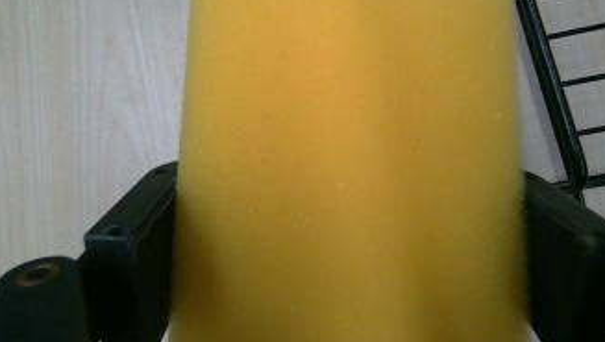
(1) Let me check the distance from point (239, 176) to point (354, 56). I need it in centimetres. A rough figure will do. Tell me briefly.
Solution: The direct distance between point (239, 176) and point (354, 56) works out to 3 centimeters.
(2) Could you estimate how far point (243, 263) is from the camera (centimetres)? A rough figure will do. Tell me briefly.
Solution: Point (243, 263) sits 7 centimeters from the camera.
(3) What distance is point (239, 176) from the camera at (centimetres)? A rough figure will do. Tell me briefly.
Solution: Point (239, 176) sits 7 centimeters from the camera.
